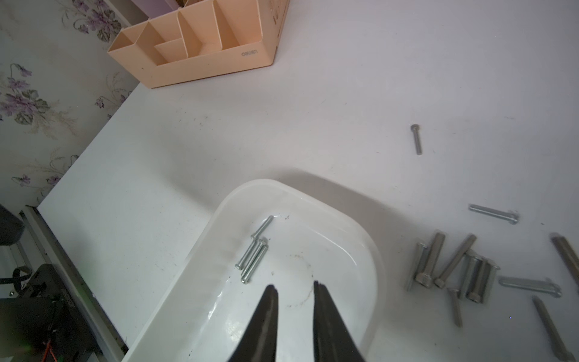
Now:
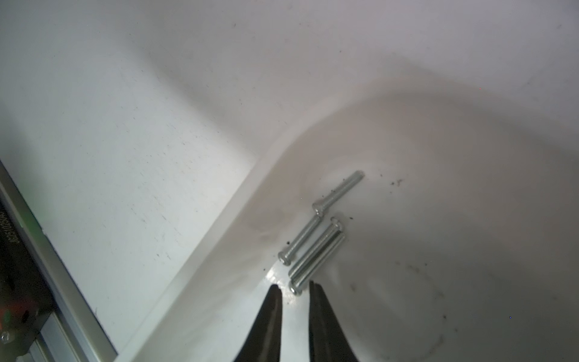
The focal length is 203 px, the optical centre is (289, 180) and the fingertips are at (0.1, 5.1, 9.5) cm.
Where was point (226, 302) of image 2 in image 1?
[208, 300]
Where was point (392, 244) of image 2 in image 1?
[287, 247]
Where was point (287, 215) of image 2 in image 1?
[237, 241]
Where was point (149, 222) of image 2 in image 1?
[165, 269]
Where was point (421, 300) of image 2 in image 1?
[302, 270]
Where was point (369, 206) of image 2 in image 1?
[276, 231]
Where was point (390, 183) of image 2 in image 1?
[284, 218]
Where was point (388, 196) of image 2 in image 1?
[284, 224]
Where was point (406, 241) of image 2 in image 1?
[293, 243]
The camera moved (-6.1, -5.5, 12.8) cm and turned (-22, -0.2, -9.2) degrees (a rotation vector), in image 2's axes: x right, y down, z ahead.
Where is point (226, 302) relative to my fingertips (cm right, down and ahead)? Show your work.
In image 1: (208, 300)
Lens distortion: small
With the camera's turn undone = (208, 300) rotated by (22, 0.2, 9.2) degrees = (208, 199)
Parallax in y = 199 - 302 = -103 px
Pixels from centre = 199 - 180 = 19 px
Depth = (focal length * move down - pixels from centre * move ahead) / parallax = (203 * (-5.5) - 19 * 12.8) / (-103) = (-1116.5 - 243.2) / (-103) = -1359.7 / (-103) = 13.2 cm
Right of the camera: about -4.1 cm
Down from the camera: about 7.4 cm
Offset = (right, down, depth) - fingertips = (-4.1, 7.4, 13.2) - (0.1, 5.1, 9.5) = (-4.2, 2.3, 3.7) cm
Between the fingers? no
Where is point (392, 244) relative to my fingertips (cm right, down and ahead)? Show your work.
In image 1: (287, 247)
Lens distortion: small
With the camera's turn undone = (287, 247) rotated by (22, 0.2, 9.2) degrees = (284, 166)
Parallax in x = 284 - 392 = -108 px
Pixels from centre = 284 - 289 = -5 px
Depth = (focal length * move right - pixels from centre * move ahead) / parallax = (203 * (-6.1) - (-5) * 12.8) / (-108) = (-1238.3 - (-64)) / (-108) = -1174.3 / (-108) = 10.9 cm
Right of the camera: about 5.6 cm
Down from the camera: about 3.2 cm
Offset = (right, down, depth) - fingertips = (5.6, 3.2, 10.9) - (0.1, 5.1, 9.5) = (5.5, -1.9, 1.4) cm
Between the fingers? no
